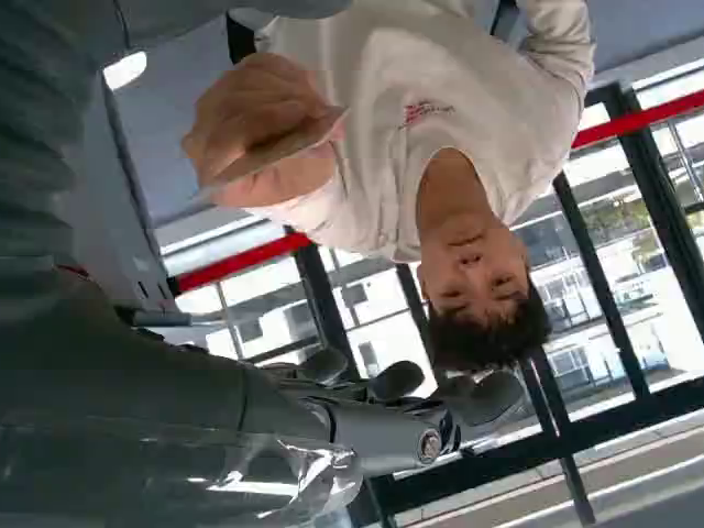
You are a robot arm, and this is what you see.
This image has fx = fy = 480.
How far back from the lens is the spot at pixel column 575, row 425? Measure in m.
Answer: around 3.132 m
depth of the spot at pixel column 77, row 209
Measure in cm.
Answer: around 120.7 cm
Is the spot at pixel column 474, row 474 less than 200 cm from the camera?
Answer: no
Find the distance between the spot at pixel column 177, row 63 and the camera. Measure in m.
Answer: around 2.033 m
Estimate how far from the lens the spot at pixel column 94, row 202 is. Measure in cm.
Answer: around 121.1 cm
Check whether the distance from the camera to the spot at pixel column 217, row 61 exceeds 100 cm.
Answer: yes
